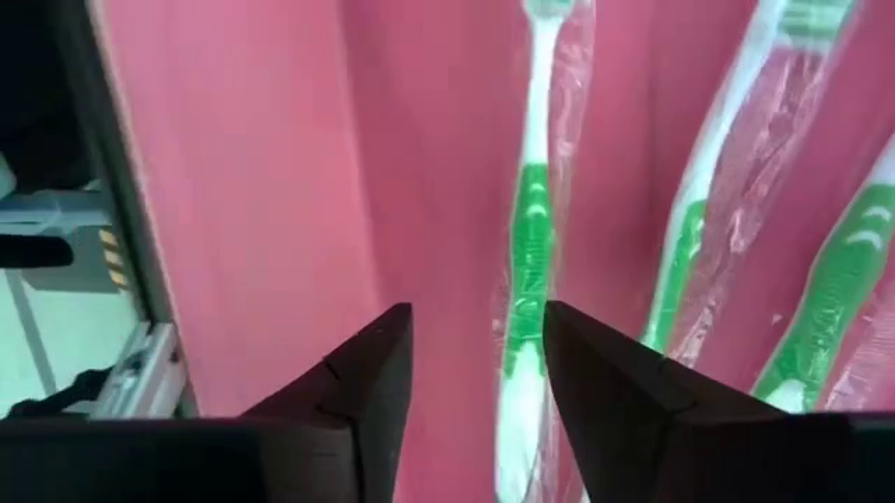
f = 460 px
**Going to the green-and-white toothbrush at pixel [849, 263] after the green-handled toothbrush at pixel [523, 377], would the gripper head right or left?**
right

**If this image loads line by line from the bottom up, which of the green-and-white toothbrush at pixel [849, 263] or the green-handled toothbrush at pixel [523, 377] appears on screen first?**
the green-handled toothbrush

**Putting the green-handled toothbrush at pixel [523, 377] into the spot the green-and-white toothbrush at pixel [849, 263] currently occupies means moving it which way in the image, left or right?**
right

